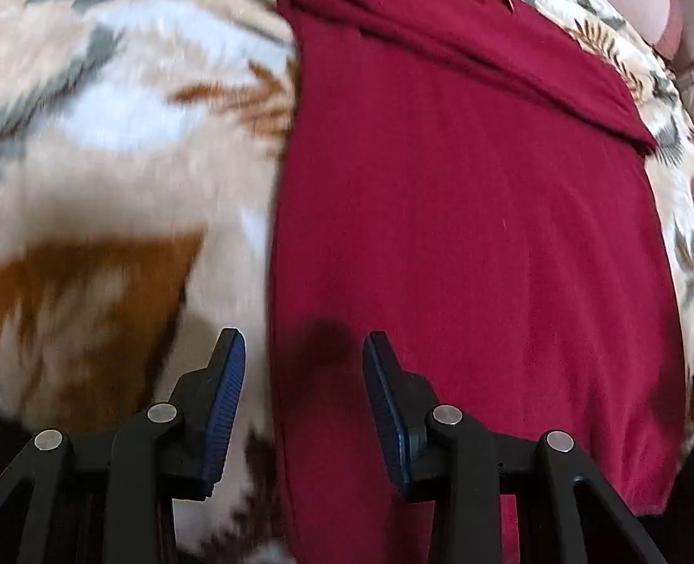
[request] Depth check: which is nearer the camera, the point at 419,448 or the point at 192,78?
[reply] The point at 419,448 is closer.
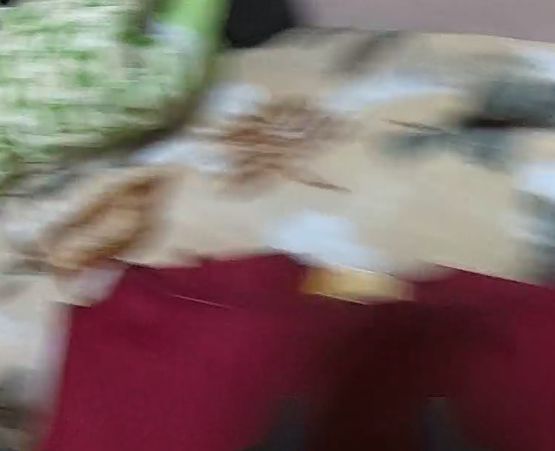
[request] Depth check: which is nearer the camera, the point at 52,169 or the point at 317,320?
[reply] The point at 317,320 is closer.
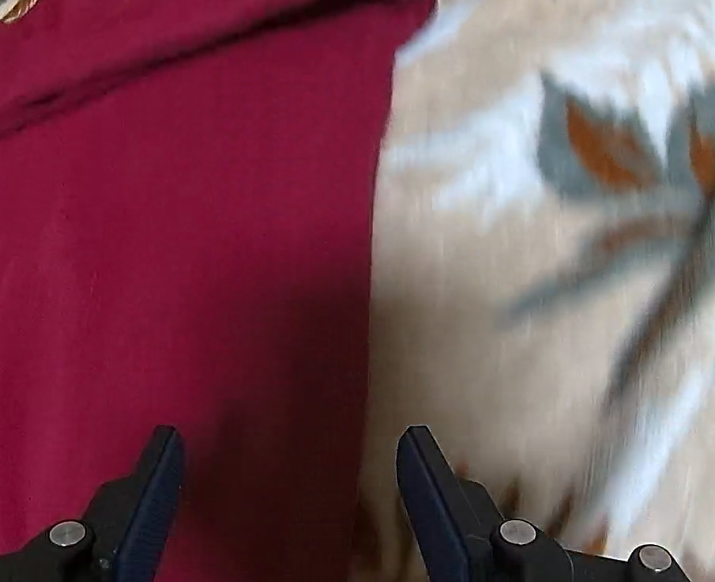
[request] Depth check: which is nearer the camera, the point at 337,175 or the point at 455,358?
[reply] The point at 455,358 is closer.
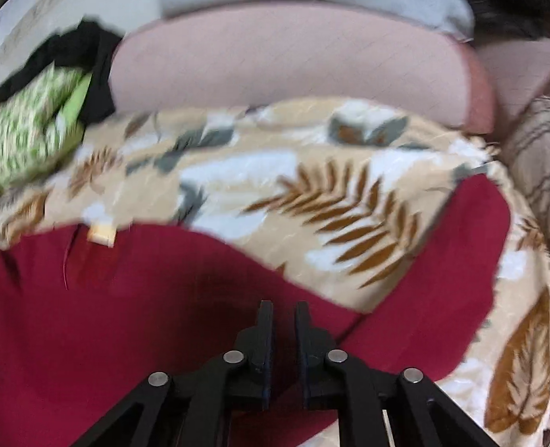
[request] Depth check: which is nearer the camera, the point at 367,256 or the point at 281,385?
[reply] The point at 281,385 is closer.
